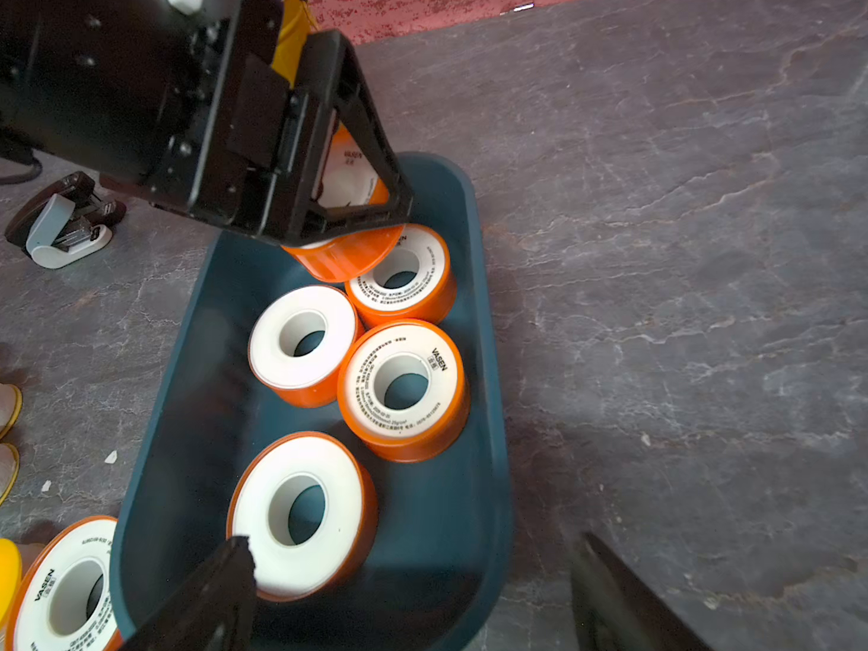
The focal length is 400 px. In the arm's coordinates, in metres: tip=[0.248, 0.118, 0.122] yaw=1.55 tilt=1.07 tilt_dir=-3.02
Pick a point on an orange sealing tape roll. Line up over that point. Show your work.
Orange sealing tape roll: pixel (407, 426)
Going straight down, the gripper lands at: (465, 589)
Offset right in the picture ≈ -0.021 m
Offset up in the picture ≈ 0.065 m
Picture right, in the arm's axes = (cos(yaw), sin(yaw)) = (cos(1.55), sin(1.55)) = (0.021, 1.000)
Picture up, in the arm's axes = (-sin(yaw), cos(yaw)) = (-1.000, 0.021)
Move = offset right · picture right + offset up · picture up = -0.021 · (0.021, 1.000) + 0.065 · (-1.000, 0.021) = (-0.065, -0.020) m
Goal = tip + move = (0.248, 0.118) + (-0.065, -0.020) = (0.183, 0.098) m
Distance to move = √((-0.065)² + (-0.020)²) = 0.068 m
Lined up to begin with (within 0.02 m)? 0.068 ≥ 0.02, so no
